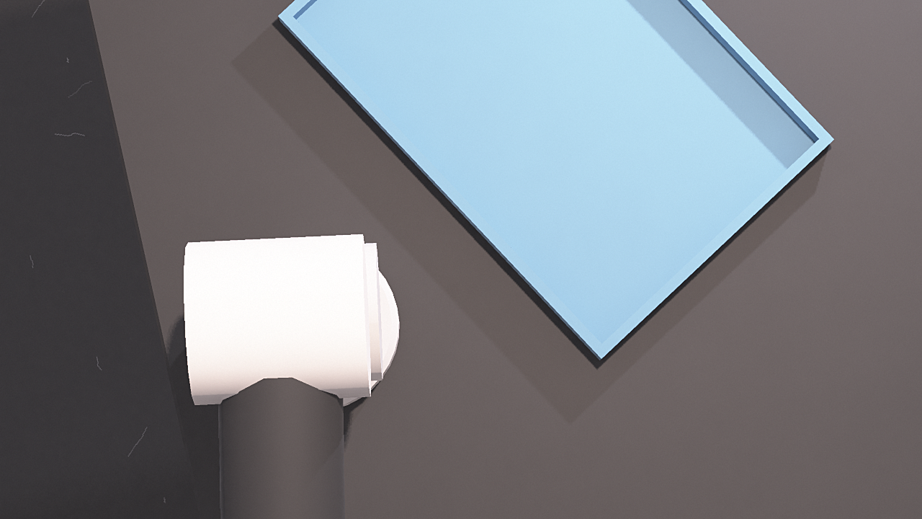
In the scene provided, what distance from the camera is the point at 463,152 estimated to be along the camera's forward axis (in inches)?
76.94

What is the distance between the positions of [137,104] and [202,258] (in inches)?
18.16

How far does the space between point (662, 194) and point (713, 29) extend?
0.334 ft

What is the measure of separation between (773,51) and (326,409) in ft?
1.777

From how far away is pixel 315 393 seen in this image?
4.970 feet

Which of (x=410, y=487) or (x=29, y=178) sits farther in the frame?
(x=29, y=178)

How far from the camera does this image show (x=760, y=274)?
6.405 ft

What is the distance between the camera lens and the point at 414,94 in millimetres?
1957

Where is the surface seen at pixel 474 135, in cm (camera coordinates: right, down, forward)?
(0.8, -7.4, 195.5)

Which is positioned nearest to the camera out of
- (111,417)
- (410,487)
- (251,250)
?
(251,250)

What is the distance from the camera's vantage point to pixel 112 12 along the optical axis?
1963mm

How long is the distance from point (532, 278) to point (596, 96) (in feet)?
0.387

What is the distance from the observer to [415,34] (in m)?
1.959

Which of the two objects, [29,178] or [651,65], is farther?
[29,178]

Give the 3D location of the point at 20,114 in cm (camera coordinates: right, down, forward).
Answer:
(-38.3, -12.6, 286.4)

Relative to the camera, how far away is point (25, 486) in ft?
9.319

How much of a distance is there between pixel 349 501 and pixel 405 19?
0.288 meters

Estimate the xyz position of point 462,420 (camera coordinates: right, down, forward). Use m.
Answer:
(0.001, 0.095, 1.946)

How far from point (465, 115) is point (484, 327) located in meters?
0.126

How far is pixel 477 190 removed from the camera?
1953 millimetres

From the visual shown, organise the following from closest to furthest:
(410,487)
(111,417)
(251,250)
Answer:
(251,250) < (410,487) < (111,417)

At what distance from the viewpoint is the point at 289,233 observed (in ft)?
6.410

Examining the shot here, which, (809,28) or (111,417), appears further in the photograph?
(111,417)
